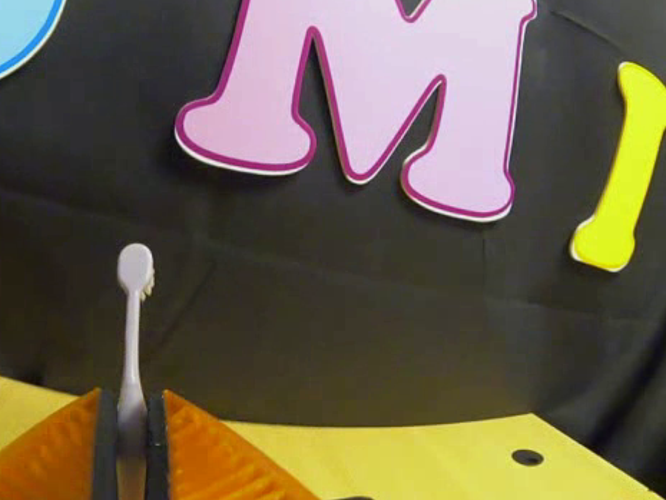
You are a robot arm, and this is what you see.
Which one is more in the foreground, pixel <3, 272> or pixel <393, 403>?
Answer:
pixel <3, 272>
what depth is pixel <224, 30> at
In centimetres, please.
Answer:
around 33.0 cm
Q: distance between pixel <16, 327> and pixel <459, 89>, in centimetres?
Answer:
around 50.2 cm
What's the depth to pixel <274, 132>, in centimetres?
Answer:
around 36.8 cm
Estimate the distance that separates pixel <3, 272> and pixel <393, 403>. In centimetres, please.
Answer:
around 46.2 cm
